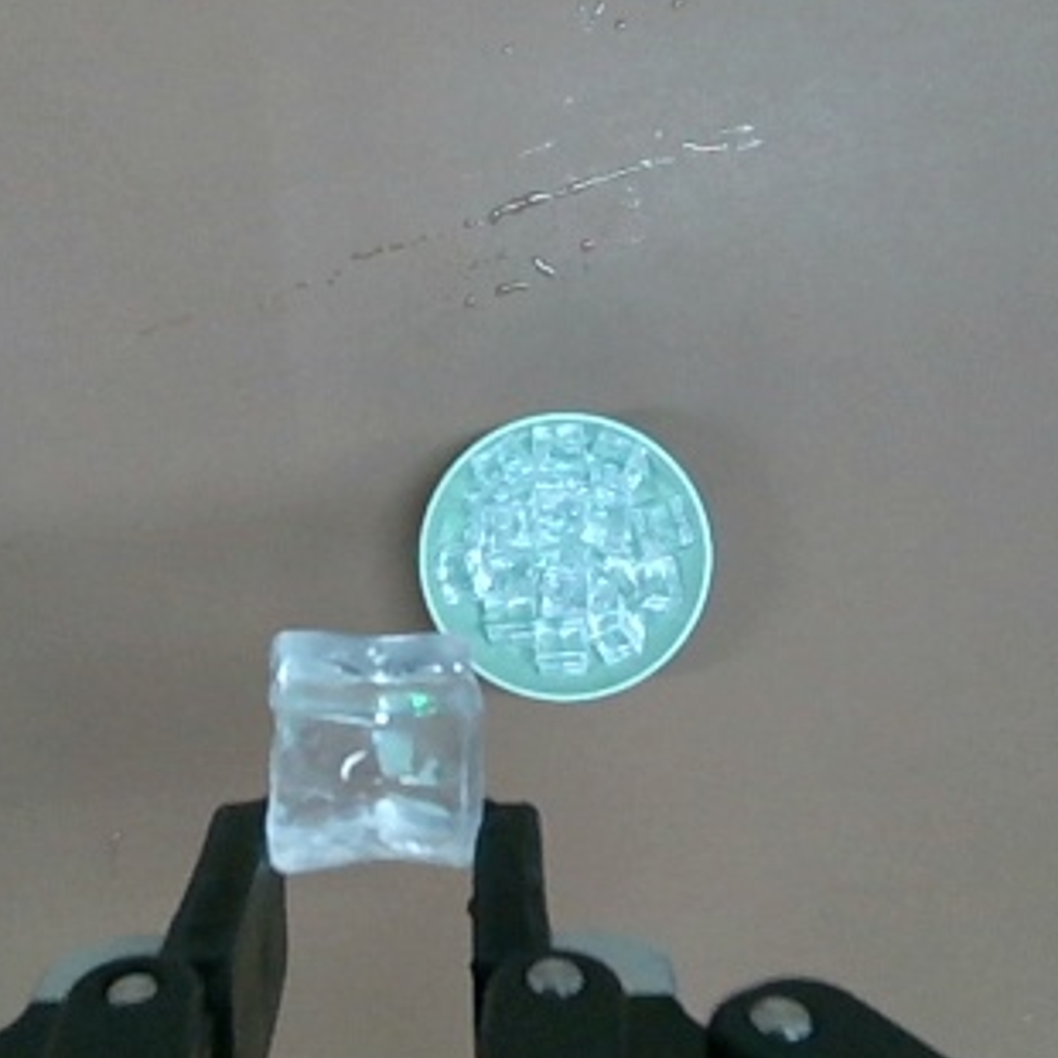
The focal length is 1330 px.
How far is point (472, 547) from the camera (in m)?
0.618
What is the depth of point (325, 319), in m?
0.651
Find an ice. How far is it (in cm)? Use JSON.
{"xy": [373, 711], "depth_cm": 17.2}
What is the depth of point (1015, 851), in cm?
66.4
